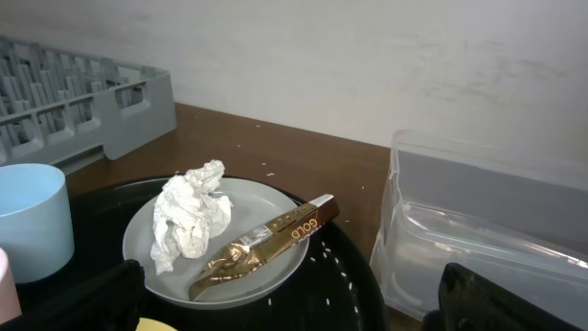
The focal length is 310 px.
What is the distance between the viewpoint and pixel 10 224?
0.224 metres

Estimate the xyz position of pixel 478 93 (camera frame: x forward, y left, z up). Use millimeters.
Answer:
(535, -318, 124)

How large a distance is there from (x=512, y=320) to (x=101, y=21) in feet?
2.754

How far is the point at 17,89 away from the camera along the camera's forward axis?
581mm

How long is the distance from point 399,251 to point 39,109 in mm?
426

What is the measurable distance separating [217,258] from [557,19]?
582 mm

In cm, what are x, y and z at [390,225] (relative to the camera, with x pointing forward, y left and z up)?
(30.9, -9.6, -6.0)

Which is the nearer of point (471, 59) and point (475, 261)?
point (475, 261)

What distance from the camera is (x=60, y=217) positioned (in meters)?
0.260

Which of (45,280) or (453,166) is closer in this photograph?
(45,280)

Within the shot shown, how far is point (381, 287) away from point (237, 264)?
143 mm

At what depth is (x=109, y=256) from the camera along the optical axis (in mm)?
305

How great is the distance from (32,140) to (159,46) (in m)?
0.373

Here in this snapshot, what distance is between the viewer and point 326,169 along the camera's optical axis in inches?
20.31

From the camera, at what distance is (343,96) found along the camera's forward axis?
0.600 m

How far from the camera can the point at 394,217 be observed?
288 mm

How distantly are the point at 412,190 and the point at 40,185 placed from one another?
1.354 feet

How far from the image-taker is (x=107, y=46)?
0.692 metres

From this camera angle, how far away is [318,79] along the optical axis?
23.54 inches

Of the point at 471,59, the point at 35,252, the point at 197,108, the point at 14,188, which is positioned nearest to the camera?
the point at 35,252

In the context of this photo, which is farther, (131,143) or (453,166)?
(131,143)

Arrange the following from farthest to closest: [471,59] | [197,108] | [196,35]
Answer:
[197,108] → [196,35] → [471,59]

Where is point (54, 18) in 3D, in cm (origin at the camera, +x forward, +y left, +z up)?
(69.8, 55.1, 33.7)
